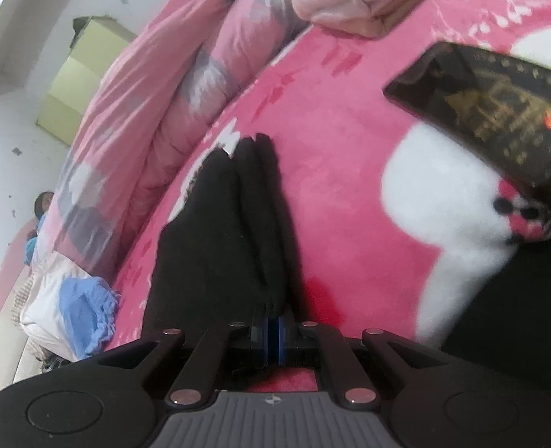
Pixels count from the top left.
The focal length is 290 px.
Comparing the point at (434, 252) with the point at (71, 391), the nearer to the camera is the point at (71, 391).
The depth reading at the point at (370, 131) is 20 centimeters.
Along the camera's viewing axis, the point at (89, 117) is 63 centimeters out.
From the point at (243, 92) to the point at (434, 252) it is 68 centimeters.
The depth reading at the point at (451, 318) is 11 centimeters.
